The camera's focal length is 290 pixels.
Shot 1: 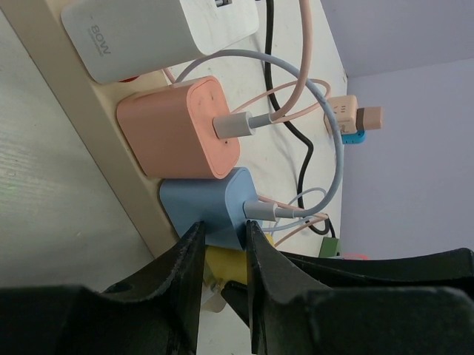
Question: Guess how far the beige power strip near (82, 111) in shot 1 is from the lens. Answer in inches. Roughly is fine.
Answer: Somewhere near 5 in.

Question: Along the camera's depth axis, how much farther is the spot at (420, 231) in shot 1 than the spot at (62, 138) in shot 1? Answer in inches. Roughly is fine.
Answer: by 21 in

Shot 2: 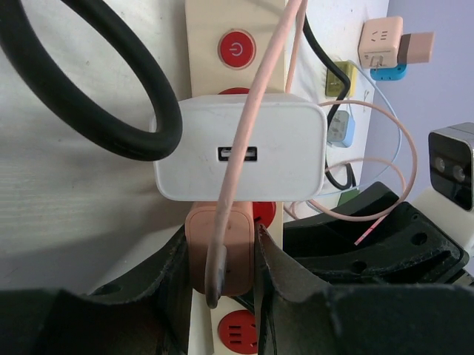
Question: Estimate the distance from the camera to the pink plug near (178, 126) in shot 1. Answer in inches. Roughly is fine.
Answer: 5 in from the camera.

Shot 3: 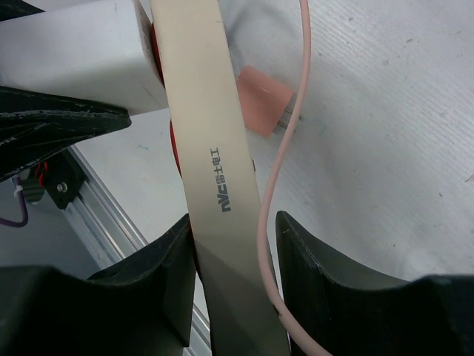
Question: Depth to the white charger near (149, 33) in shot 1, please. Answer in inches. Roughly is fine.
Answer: Approximately 4 in.

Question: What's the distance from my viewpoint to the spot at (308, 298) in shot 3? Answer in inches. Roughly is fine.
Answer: About 3 in from the camera.

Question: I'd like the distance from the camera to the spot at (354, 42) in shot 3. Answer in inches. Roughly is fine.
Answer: Roughly 8 in.

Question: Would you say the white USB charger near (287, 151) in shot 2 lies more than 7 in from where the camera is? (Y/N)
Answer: N

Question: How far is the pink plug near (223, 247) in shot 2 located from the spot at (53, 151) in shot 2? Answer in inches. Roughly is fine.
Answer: Straight line: 3 in.

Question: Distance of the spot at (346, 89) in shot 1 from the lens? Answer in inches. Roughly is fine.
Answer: Approximately 33 in.

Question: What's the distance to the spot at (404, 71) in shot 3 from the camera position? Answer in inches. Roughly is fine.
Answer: The camera is 8 in from the spot at (404, 71) in shot 3.

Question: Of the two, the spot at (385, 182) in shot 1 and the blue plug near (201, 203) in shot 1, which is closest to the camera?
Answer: Pretty sure it's the blue plug near (201, 203) in shot 1.

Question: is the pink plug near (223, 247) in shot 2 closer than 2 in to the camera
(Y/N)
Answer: N

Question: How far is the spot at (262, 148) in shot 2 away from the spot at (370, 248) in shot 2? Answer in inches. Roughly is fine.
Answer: Close to 4 in.

